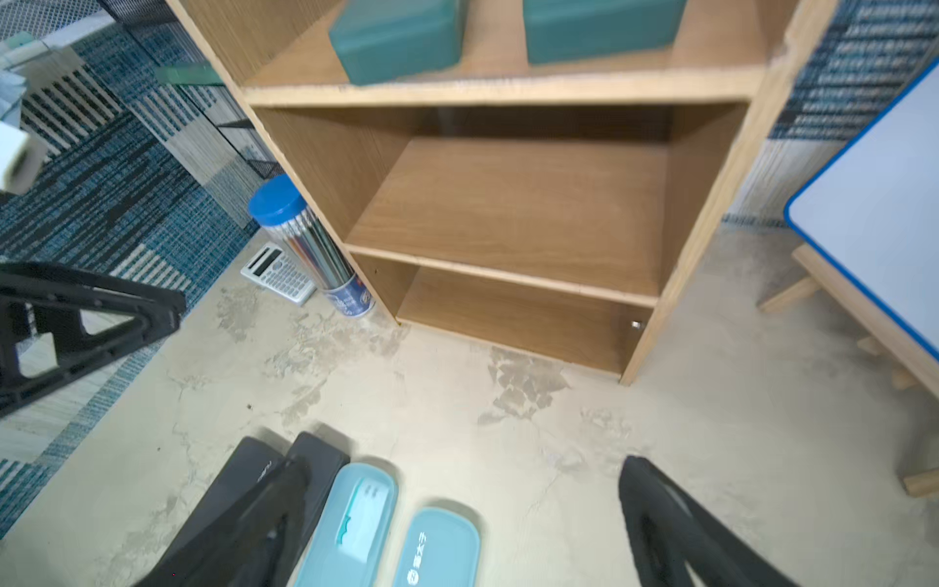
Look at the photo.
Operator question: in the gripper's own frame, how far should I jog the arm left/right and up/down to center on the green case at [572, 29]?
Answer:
Right by 4.9 cm, then up by 12.1 cm.
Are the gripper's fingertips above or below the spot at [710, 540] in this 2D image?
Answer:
Above.
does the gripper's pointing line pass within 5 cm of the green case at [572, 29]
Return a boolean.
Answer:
False
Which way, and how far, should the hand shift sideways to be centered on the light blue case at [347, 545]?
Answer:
Left by 12.2 cm.
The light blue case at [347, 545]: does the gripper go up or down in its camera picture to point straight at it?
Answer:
Down.
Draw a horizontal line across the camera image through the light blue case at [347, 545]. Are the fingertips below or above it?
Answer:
Above.
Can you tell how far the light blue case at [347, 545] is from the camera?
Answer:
Approx. 34.0 cm.
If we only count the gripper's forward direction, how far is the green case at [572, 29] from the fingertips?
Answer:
Approx. 12.4 cm.
